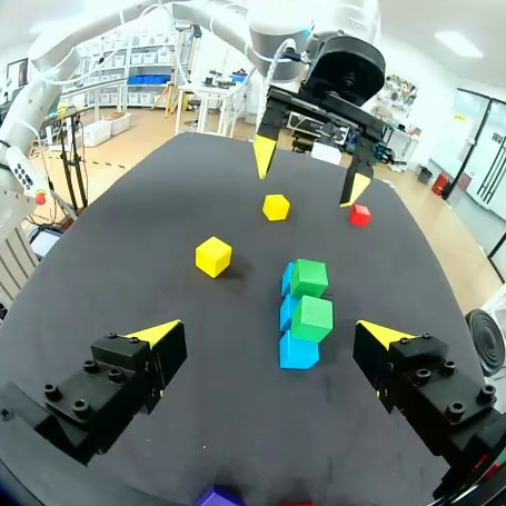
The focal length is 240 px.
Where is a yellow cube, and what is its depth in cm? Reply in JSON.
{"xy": [212, 255], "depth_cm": 25.4}
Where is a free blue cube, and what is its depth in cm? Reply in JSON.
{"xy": [297, 353], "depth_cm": 19.3}
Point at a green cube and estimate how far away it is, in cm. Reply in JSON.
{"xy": [311, 321], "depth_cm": 18.7}
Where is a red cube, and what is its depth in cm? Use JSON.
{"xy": [358, 216], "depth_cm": 42.8}
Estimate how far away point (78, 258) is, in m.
0.222
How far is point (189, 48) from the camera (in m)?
2.931
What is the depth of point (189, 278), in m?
0.257
